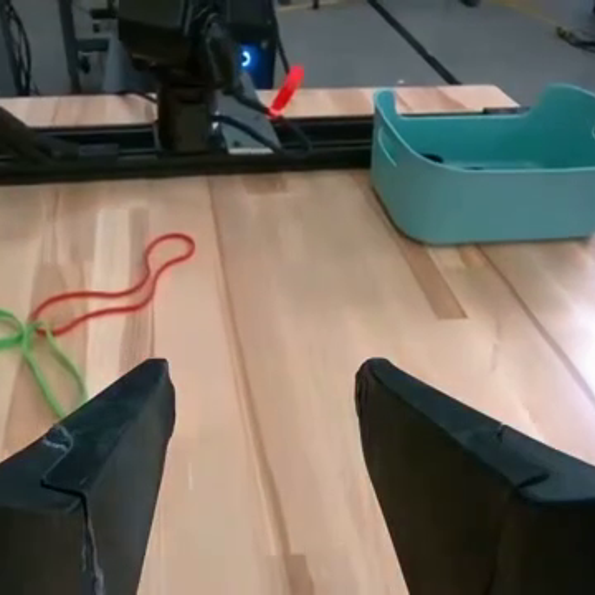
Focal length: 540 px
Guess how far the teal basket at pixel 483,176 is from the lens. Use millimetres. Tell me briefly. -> Roughly 375 millimeters from the viewpoint.
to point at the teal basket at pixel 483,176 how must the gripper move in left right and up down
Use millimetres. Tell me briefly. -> Go 172 millimeters right and 0 millimeters up.
